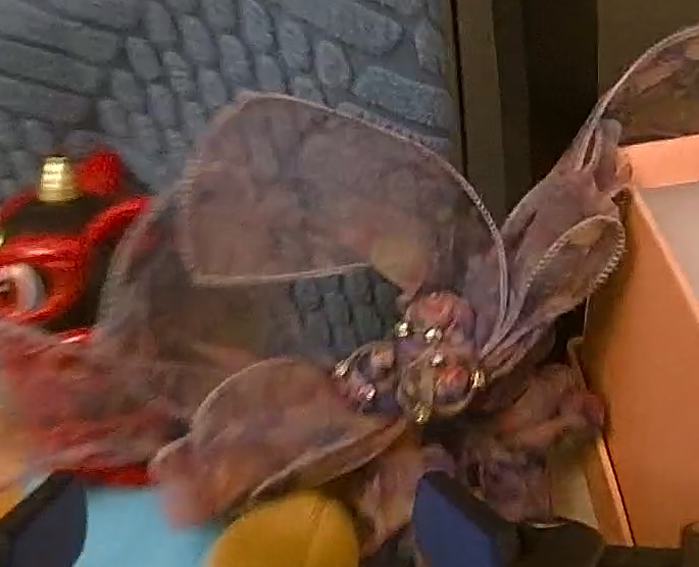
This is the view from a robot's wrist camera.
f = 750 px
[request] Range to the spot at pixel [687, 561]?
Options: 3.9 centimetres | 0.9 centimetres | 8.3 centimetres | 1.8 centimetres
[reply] 8.3 centimetres
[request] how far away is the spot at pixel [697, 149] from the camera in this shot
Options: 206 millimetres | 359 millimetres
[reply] 206 millimetres
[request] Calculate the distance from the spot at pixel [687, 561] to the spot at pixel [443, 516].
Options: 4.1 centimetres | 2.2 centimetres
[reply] 4.1 centimetres
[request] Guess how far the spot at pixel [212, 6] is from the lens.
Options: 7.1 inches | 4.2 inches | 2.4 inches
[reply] 7.1 inches
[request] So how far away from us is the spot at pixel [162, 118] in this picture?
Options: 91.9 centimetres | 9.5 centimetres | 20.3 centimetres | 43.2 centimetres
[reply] 20.3 centimetres
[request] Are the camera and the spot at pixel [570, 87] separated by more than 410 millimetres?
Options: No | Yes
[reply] No
